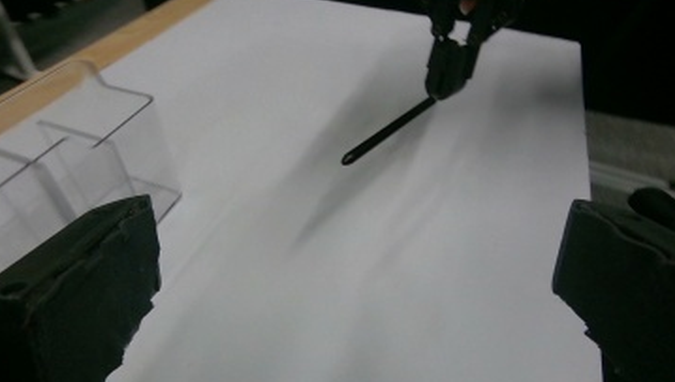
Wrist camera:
[request] depth check: the spot at pixel (412, 127) vs the spot at pixel (288, 63), which is farther
Format: JSON
[reply] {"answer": "spot at pixel (288, 63)"}
[request] Estimate the camera's range to the spot at pixel (6, 230). Report lengths in inches. Format: JSON
[reply] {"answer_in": 7.2}
[request] What's the z-distance of the spot at pixel (371, 72) from the camera in inches? Format: JSON
[reply] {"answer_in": 18.2}
[request] I'd like to know which is nearer the camera: the spot at pixel (164, 79) or the spot at pixel (224, 360). Format: JSON
[reply] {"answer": "spot at pixel (224, 360)"}
[request] Find the depth of the spot at pixel (546, 136). Report lengths in inches. Format: JSON
[reply] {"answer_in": 15.3}
